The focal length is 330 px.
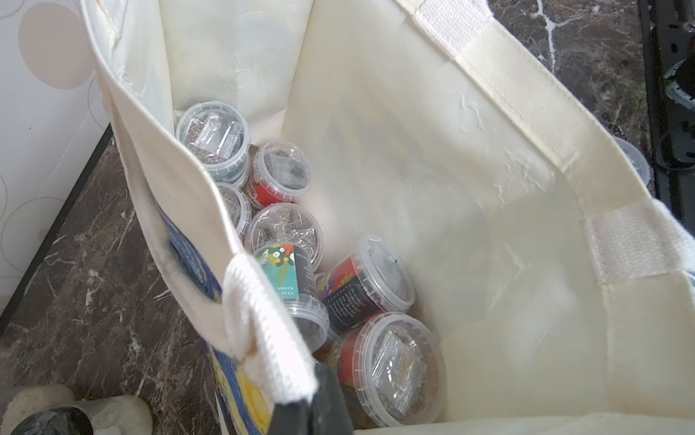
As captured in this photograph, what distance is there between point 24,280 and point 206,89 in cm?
37.9

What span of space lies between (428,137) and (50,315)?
0.478m

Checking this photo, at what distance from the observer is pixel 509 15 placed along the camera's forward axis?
49.6 cm

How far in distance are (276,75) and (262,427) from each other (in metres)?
0.269

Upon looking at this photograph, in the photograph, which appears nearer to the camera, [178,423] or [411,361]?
[411,361]

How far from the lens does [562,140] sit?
18.4 cm

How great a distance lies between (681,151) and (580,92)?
115 millimetres

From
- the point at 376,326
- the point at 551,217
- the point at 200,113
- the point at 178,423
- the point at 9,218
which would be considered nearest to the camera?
the point at 551,217

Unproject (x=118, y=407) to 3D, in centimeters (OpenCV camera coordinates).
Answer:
(-22.3, 17.2, 30.6)

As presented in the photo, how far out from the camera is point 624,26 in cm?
47.9

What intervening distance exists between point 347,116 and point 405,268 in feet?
0.444

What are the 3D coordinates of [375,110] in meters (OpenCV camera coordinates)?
(0.021, -0.079, 0.258)

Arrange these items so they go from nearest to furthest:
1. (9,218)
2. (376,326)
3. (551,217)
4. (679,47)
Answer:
(551,217) < (376,326) < (9,218) < (679,47)

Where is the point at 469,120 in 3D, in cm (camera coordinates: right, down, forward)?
(7.2, -5.5, 20.6)

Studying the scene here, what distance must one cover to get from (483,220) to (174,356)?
34.1 centimetres

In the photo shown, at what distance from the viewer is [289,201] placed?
1.107ft

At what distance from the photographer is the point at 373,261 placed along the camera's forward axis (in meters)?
0.284

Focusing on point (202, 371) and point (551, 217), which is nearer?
point (551, 217)

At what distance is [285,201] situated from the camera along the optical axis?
33.5cm

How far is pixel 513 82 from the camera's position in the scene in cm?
18.6

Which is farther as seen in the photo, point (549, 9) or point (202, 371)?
point (549, 9)

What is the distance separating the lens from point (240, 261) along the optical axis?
92mm

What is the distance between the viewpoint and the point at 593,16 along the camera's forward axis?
0.487 metres
